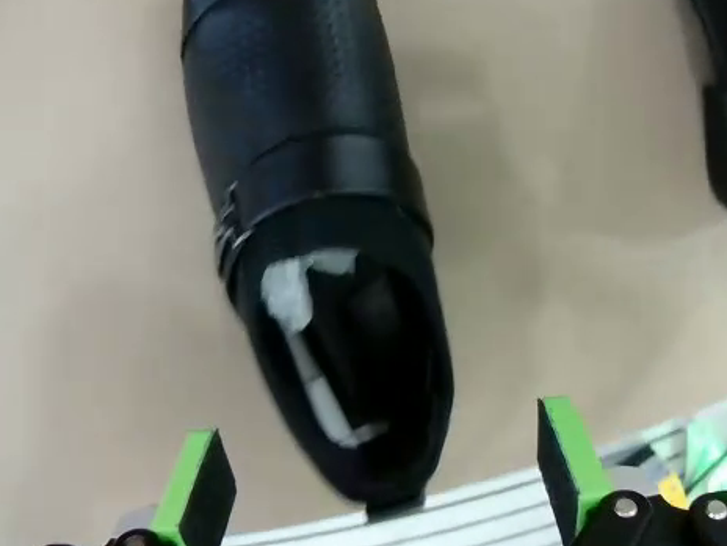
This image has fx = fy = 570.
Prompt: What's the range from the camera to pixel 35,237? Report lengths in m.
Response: ~0.26 m

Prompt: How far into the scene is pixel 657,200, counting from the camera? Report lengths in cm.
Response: ~28 cm

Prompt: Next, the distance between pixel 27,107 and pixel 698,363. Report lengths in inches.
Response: ~16 in

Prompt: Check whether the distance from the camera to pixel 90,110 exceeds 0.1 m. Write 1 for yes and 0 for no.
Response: 1

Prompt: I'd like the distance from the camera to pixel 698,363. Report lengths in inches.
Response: ~12 in

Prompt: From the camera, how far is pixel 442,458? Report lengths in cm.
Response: ~31 cm

